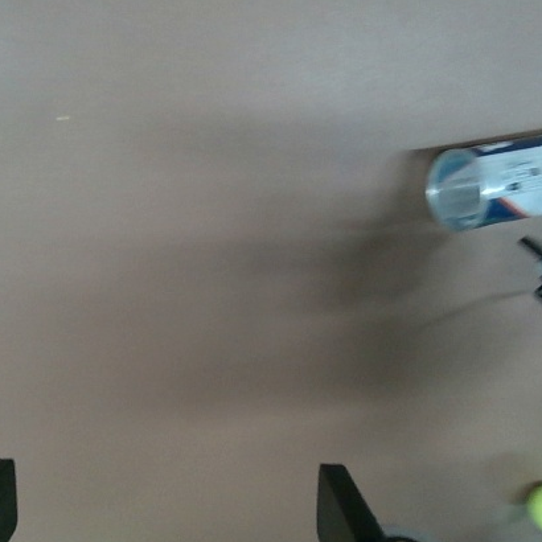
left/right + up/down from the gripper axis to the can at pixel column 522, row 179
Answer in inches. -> 11.2 in right, 5.5 in up.
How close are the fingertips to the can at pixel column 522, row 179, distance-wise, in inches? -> 16.6 in.
